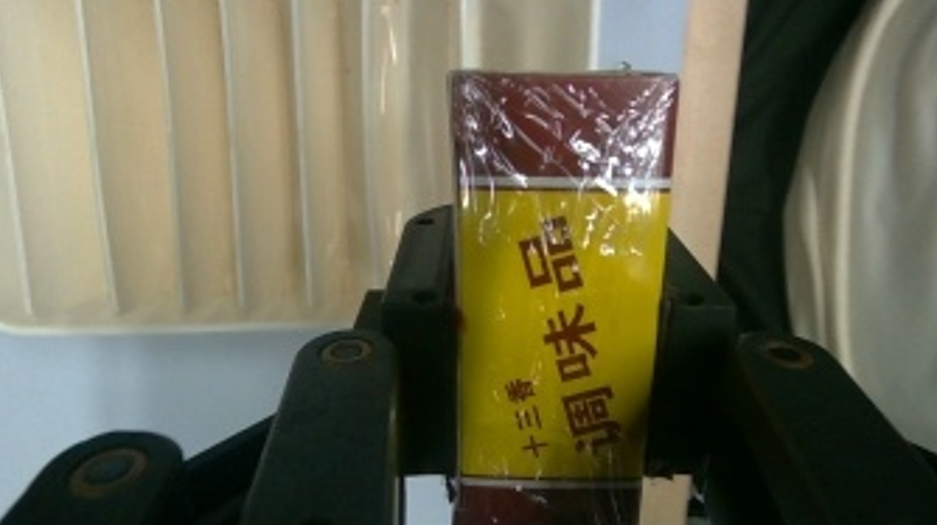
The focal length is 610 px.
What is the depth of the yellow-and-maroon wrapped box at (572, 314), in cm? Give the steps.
True size ~ 2.5 cm
Endpoints: (461, 314), (660, 314)
Size in the image = 660 - 461 = 199 px
Depth = focal length * true size / size in the image = 610 * 2.5 / 199 = 7.7 cm
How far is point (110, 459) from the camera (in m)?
0.058
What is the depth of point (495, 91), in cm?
7.1
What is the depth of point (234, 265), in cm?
24.9
